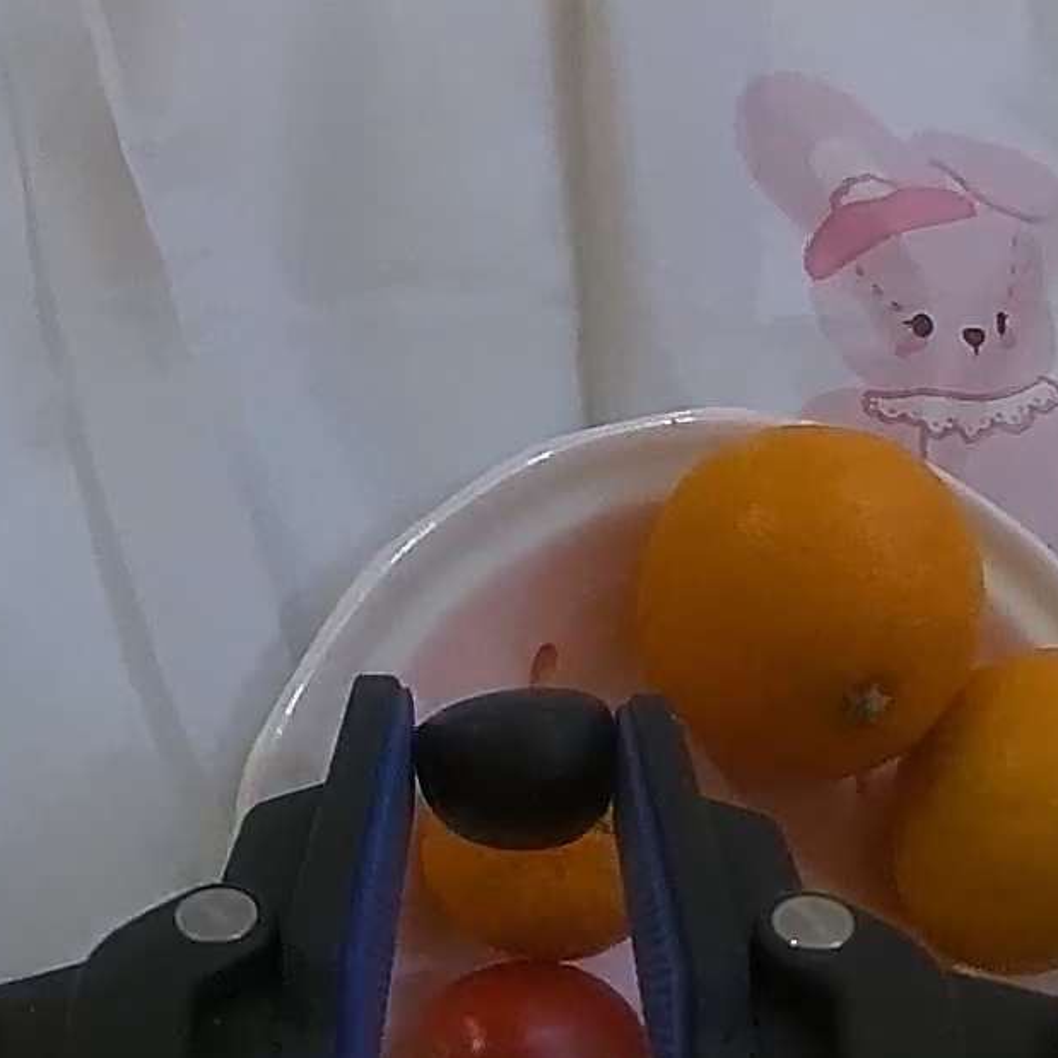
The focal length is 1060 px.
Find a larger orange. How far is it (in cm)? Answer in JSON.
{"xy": [809, 595], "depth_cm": 15.8}
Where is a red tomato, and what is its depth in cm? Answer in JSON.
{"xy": [523, 1050], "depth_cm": 13.9}
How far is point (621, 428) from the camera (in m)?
0.191
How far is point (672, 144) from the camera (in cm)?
23.6
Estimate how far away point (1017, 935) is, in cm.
15.6
